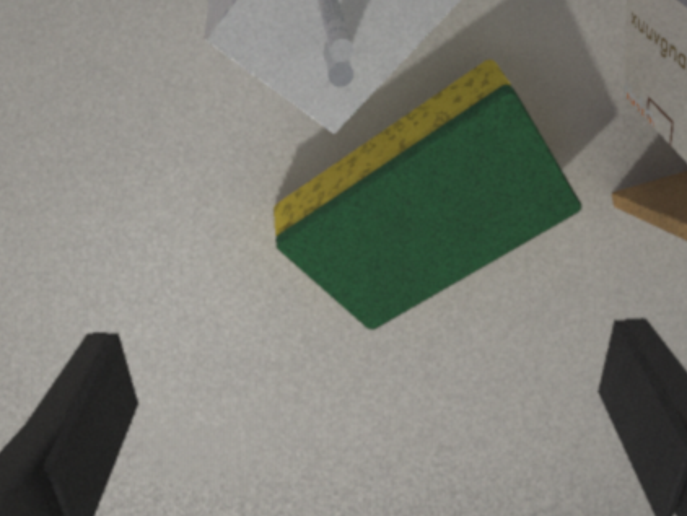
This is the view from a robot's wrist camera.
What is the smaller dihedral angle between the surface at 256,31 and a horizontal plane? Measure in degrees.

0

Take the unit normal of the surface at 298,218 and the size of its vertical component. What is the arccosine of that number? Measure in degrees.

88

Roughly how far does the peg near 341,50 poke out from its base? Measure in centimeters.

4

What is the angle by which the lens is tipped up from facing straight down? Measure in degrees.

42

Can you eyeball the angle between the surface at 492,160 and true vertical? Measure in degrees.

90

